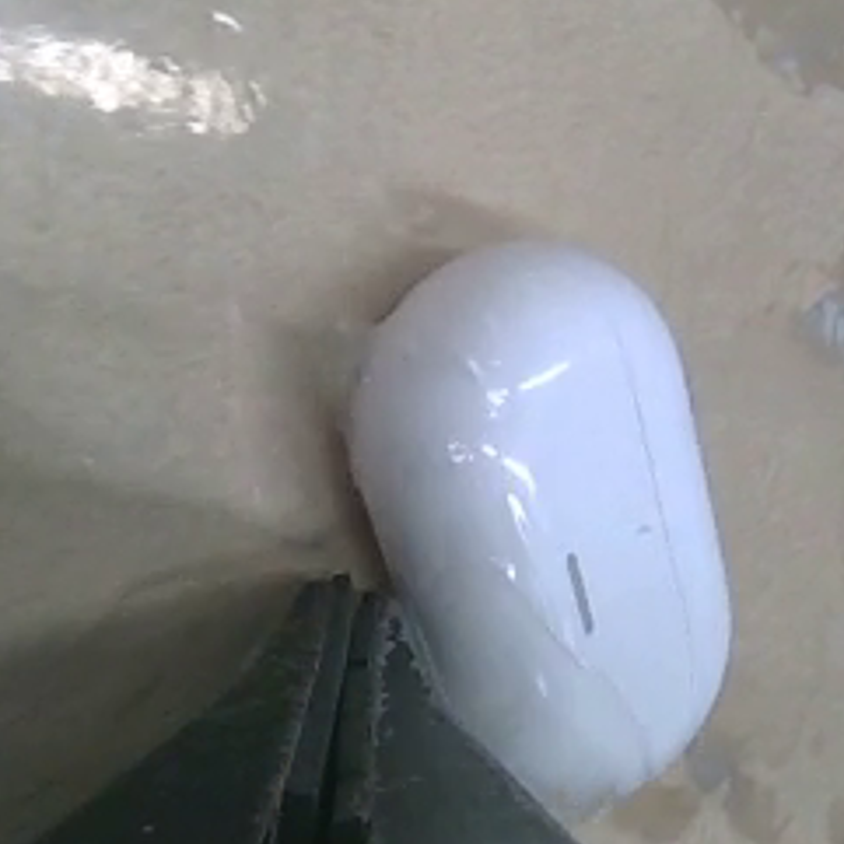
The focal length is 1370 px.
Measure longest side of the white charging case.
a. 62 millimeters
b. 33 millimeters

a

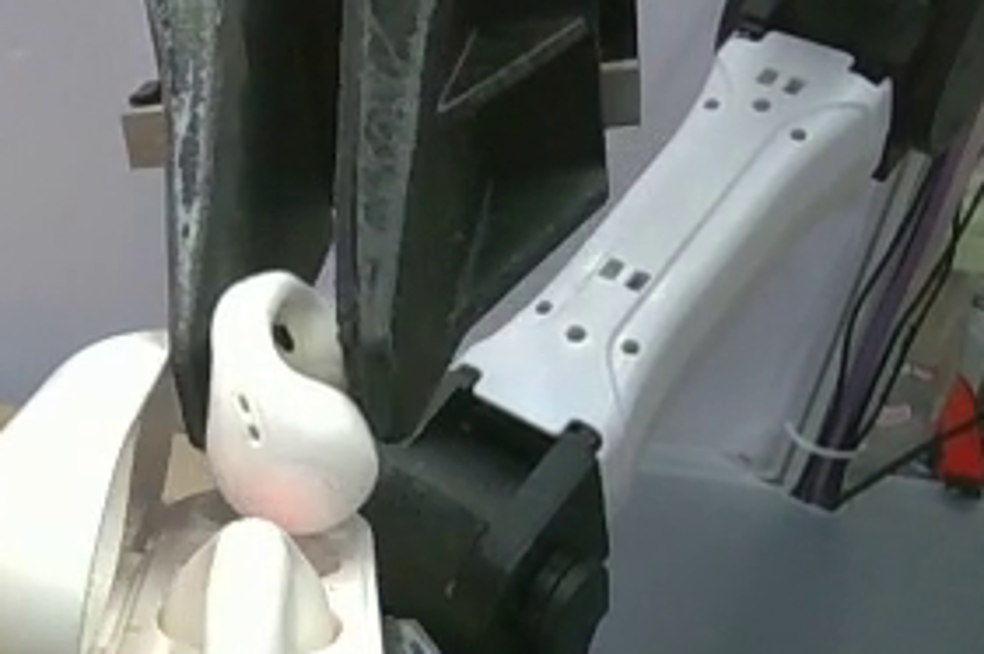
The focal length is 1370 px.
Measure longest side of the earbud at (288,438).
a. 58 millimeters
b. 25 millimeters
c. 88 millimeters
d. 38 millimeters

b

